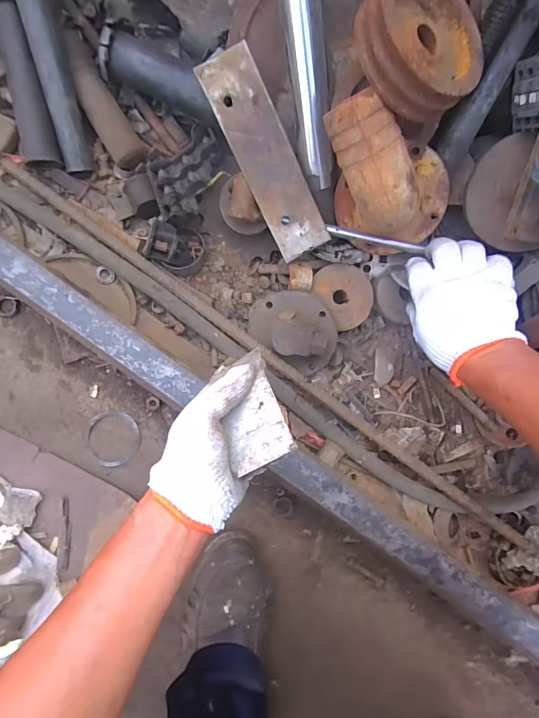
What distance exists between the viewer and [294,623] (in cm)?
52.6

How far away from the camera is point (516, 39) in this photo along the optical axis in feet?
1.195

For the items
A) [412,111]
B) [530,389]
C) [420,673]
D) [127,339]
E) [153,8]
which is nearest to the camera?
[530,389]

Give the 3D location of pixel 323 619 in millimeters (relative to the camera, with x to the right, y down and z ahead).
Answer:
(73, 356, 524)

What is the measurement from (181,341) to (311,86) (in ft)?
1.036

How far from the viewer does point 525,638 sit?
42.9cm

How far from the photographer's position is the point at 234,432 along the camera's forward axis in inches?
13.69

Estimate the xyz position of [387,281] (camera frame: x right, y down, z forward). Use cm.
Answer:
(14.8, -9.7, 48.3)

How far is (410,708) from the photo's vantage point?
0.511m

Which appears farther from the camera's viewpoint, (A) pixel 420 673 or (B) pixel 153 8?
(A) pixel 420 673

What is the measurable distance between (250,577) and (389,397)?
285mm

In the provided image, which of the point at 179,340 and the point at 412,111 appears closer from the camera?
the point at 412,111

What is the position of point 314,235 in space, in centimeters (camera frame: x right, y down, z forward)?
(5.3, -14.5, 44.8)

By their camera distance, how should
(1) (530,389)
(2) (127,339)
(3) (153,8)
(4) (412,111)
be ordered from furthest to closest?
(3) (153,8) → (2) (127,339) → (4) (412,111) → (1) (530,389)

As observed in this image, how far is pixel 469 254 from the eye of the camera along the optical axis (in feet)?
1.321

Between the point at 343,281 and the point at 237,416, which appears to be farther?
the point at 343,281

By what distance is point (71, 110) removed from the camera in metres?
0.445

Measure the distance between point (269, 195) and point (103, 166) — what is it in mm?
228

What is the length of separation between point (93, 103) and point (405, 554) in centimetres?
62.9

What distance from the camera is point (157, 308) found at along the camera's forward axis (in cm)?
48.8

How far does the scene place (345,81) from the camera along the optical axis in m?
0.398

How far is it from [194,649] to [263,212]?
1.698 feet

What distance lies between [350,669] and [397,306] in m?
0.497
